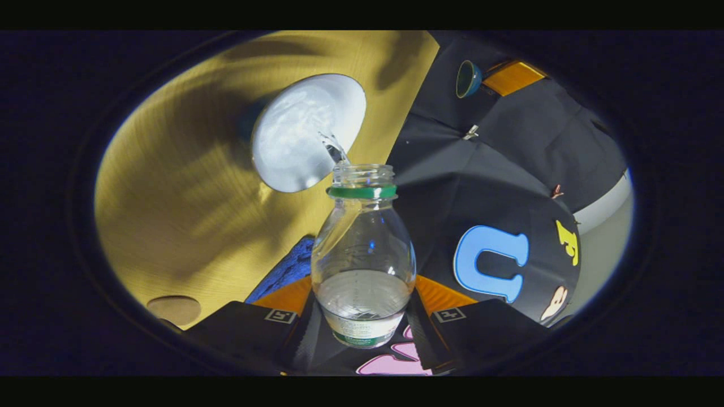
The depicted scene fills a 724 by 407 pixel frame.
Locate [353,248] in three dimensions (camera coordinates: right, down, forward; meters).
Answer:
(-0.002, 0.015, 0.093)

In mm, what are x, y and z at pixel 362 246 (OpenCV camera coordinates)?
(2, 14, 92)

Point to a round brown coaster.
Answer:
(173, 309)

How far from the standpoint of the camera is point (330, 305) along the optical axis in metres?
0.10

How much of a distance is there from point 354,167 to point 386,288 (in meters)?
0.07

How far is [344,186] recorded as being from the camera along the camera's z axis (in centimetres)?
8.9

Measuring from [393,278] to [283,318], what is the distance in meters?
0.06

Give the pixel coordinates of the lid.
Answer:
[468, 79]

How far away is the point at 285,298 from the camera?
0.328 ft

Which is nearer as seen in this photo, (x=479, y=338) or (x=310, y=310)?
(x=479, y=338)

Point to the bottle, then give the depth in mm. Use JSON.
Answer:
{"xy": [362, 255], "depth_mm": 92}

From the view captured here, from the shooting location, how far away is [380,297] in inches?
3.66

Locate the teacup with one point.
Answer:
(305, 133)

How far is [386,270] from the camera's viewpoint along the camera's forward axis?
3.65 inches

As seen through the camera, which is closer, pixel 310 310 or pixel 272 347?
pixel 272 347

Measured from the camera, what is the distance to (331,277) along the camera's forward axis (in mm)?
97

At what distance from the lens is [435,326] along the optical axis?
6.8 centimetres

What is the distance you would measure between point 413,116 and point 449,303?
49.0 cm

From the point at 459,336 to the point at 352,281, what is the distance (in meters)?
0.06

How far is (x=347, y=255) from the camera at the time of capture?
0.09 metres
